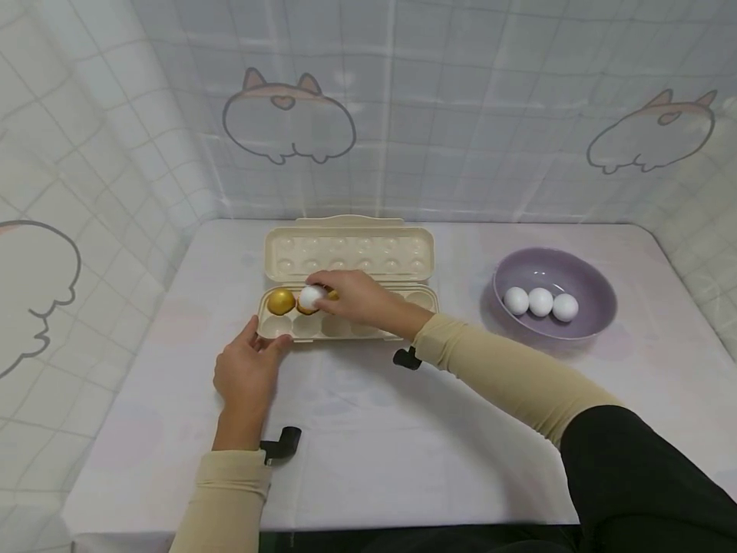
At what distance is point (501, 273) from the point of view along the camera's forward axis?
2.110ft

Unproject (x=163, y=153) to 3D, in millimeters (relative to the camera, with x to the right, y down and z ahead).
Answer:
(-355, -237, 653)

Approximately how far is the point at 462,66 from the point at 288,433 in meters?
0.612

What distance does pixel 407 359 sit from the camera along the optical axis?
0.500 meters

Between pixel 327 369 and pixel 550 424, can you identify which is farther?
pixel 327 369

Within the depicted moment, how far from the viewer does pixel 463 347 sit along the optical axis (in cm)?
40.2

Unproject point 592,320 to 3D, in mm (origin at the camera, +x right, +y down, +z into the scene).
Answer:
(387, 83, 584)

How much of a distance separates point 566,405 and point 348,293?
0.286 meters

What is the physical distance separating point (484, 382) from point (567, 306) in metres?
0.309

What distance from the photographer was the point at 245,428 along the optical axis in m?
0.452

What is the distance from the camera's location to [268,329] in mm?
597

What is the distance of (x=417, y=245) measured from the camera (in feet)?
2.143

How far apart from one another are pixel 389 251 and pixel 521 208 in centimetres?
32.3

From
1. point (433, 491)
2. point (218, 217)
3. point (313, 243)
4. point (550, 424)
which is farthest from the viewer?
point (218, 217)

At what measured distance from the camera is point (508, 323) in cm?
61.5

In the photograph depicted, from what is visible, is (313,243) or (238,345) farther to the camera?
(313,243)

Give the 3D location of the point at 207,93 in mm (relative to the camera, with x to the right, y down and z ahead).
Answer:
(-241, -305, 560)

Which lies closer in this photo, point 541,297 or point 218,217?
point 541,297

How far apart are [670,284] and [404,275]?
1.750ft

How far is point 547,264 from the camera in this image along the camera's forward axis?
2.005ft

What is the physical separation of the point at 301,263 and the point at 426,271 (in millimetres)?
229

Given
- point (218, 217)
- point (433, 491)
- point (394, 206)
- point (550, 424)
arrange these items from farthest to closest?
point (218, 217), point (394, 206), point (433, 491), point (550, 424)

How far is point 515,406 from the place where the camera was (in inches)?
14.62
